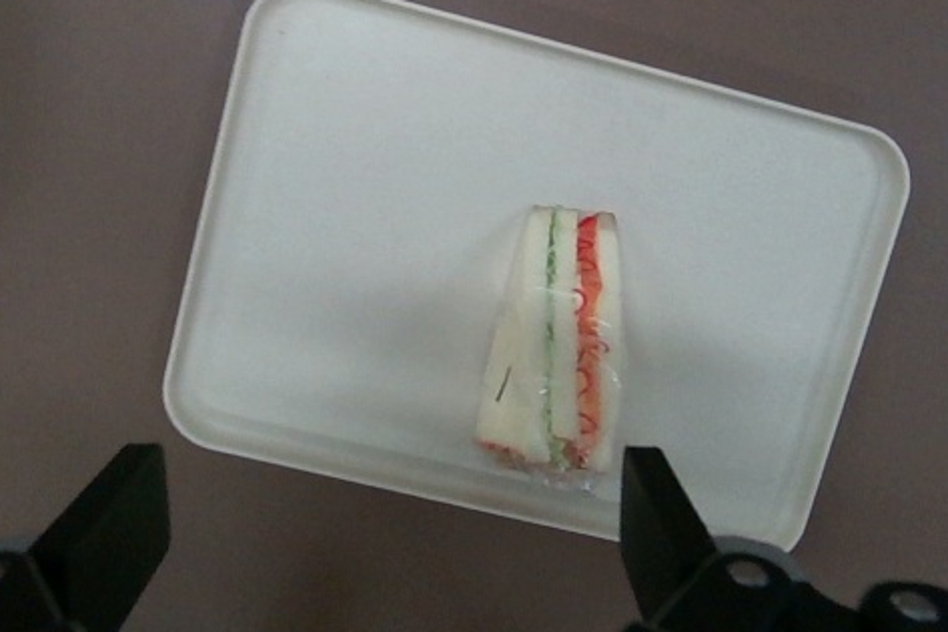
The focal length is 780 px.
- Width of the tray greater than 60 cm?
- No
- How far away from the viewer does the sandwich sit? A rough figure will do.
- ~37 cm
- What's the depth to the tray? A rough figure will do.
- ~43 cm
